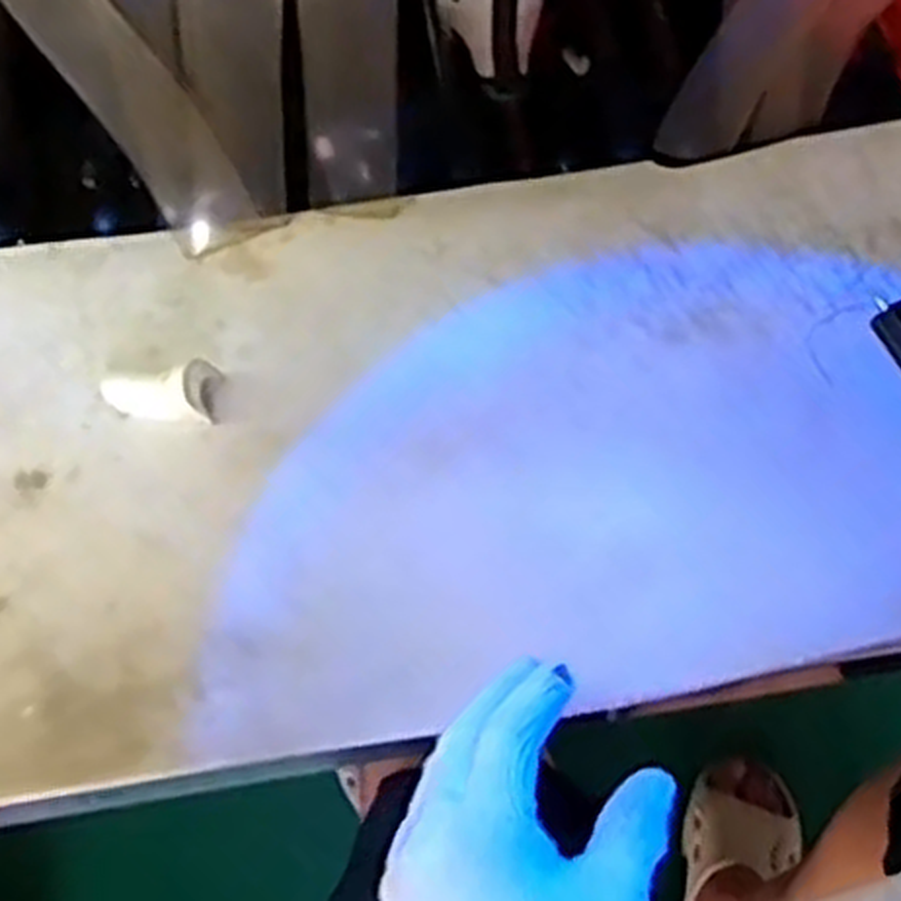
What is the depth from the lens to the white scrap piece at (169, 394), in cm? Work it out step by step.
Opposite edges: (98, 385), (218, 387)
Actual size across the view ~ 6.1 cm
Apparent size = sqrt((218 - 98)**2 + (387 - 385)**2) = 120 px
Focal length ~ 1250 px
Depth = focal length * actual size / apparent size = 1250 * 6.1 / 120 = 63.5 cm
